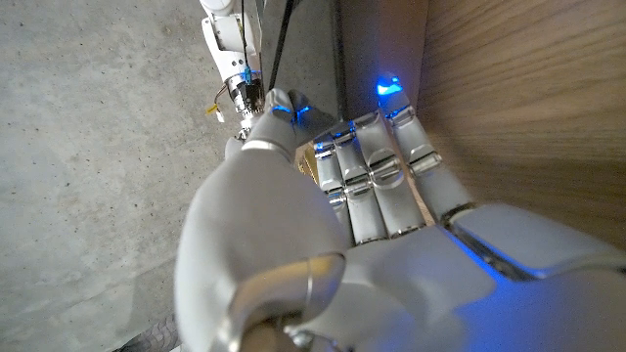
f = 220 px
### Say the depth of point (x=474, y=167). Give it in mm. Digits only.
184

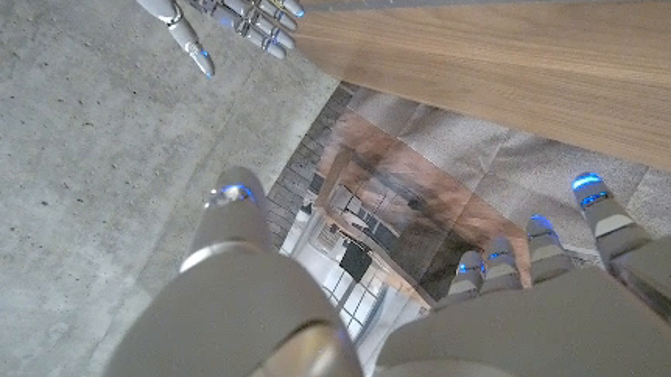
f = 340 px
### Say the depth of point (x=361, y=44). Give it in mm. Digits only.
661

